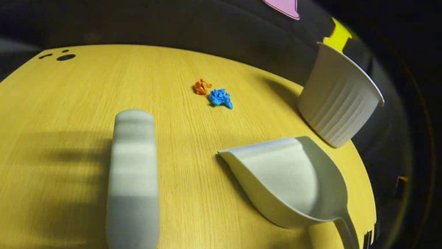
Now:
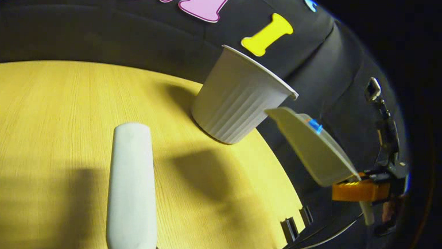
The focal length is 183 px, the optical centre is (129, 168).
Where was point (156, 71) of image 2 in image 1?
[254, 65]
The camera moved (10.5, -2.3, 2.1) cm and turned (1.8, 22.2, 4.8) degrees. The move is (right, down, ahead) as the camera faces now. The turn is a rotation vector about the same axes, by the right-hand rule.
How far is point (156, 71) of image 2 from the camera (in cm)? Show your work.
Same point in image 1: (254, 65)
Lens distortion: too large to triangulate
Depth ≈ 55.1 cm
